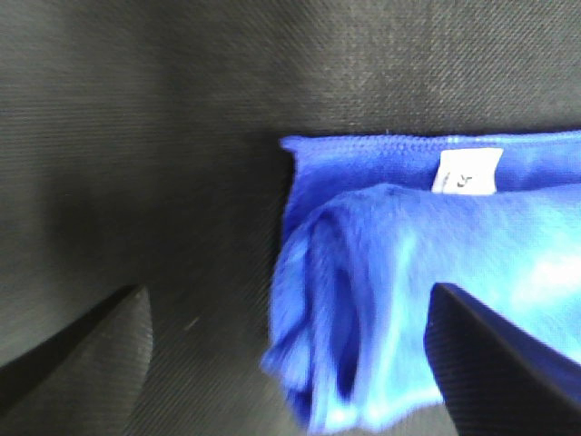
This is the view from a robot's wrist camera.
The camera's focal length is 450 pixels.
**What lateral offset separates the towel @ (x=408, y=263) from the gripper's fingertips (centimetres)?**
Right 3.7 centimetres

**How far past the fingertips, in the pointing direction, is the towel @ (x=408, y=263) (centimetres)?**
1.9 centimetres

